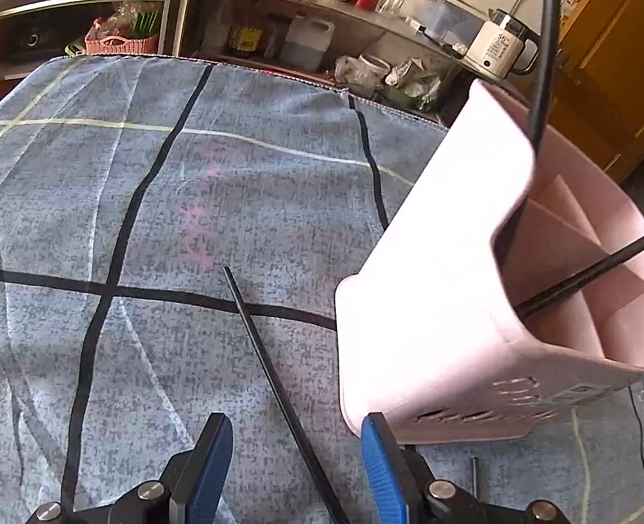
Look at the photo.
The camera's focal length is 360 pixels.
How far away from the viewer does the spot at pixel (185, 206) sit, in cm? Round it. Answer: 20cm
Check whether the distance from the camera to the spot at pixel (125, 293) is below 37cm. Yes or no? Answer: yes
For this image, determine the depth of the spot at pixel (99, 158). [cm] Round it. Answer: 21cm
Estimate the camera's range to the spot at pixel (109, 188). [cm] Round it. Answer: 19cm
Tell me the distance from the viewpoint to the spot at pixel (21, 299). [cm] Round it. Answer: 13cm
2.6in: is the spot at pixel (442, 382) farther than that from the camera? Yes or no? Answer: yes
